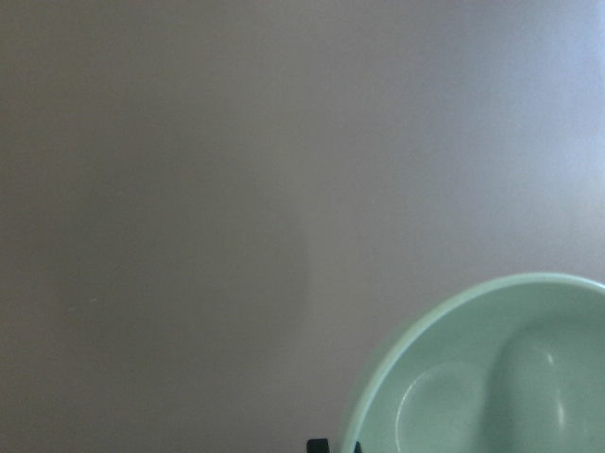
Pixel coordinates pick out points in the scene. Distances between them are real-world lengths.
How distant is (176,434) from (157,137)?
16.0 cm

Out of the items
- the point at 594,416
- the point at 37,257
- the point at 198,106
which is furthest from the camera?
the point at 198,106

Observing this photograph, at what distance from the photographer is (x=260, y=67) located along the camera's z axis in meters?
0.263

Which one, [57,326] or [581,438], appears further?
[57,326]

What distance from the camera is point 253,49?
26.2 cm

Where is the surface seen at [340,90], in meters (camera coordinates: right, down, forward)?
(0.024, -0.089, 0.283)

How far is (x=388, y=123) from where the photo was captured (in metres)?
0.295

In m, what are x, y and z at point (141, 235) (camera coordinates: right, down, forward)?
(-0.086, 0.003, 0.233)

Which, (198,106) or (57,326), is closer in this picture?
(57,326)

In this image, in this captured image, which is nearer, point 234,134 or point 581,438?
point 581,438

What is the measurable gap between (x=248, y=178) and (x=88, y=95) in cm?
9.3

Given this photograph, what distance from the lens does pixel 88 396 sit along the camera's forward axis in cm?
21.9

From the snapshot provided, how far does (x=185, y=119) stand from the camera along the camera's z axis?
0.245 metres

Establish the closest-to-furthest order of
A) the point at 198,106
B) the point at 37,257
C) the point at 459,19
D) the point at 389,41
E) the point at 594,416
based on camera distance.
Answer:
the point at 594,416, the point at 37,257, the point at 198,106, the point at 389,41, the point at 459,19

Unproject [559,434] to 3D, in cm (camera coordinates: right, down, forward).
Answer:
(11.5, 9.3, 19.6)

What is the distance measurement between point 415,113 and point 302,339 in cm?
17.0

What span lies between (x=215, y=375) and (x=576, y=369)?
178 mm

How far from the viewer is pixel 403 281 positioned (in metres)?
0.293

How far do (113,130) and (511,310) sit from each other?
0.700ft

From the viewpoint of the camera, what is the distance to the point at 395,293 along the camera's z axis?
0.954 ft

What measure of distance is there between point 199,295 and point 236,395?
61 mm

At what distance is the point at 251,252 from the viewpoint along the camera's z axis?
25.5 cm

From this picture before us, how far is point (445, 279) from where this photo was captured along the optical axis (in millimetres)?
306
